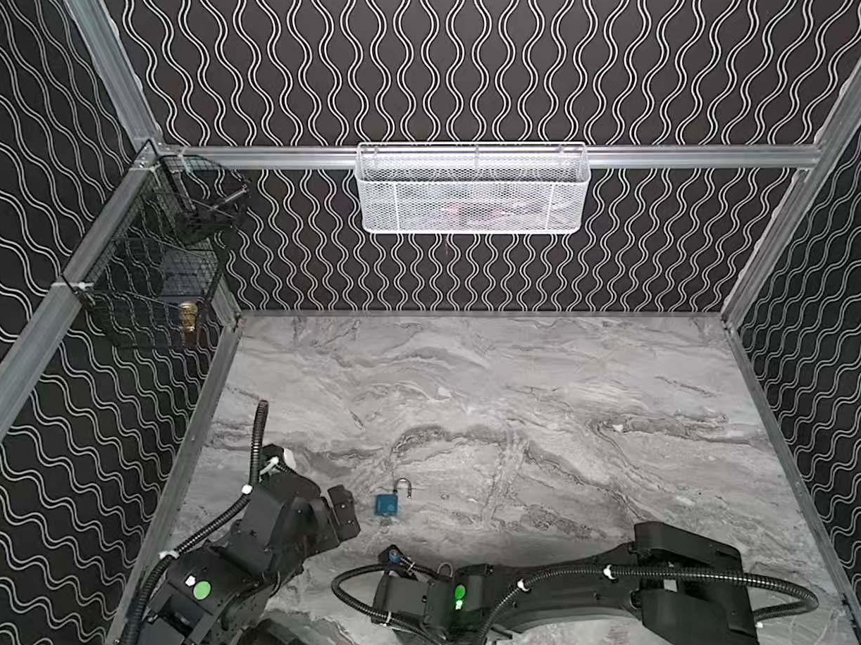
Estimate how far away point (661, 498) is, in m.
0.95
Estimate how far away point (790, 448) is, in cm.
105.1
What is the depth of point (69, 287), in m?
0.70
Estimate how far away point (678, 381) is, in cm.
110.7
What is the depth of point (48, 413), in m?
0.71
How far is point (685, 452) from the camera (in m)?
1.00
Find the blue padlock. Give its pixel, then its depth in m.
(390, 505), 0.923 m
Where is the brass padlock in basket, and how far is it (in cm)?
(187, 308), 82.3 cm
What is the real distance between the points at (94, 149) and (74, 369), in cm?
34.0
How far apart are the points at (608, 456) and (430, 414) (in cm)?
35.4
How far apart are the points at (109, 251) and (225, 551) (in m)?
0.51
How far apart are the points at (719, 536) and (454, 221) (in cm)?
71.0
